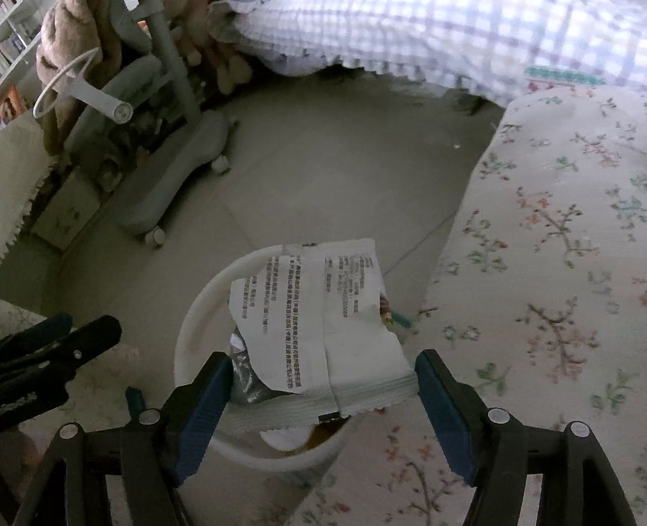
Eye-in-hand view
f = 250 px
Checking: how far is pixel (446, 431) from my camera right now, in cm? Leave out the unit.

7.2

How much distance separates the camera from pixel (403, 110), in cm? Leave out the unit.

78.8

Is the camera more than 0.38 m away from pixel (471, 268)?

Nope.

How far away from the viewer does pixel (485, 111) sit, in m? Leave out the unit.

0.669

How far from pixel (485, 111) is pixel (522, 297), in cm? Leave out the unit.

81.4

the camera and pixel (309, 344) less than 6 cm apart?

Nope.

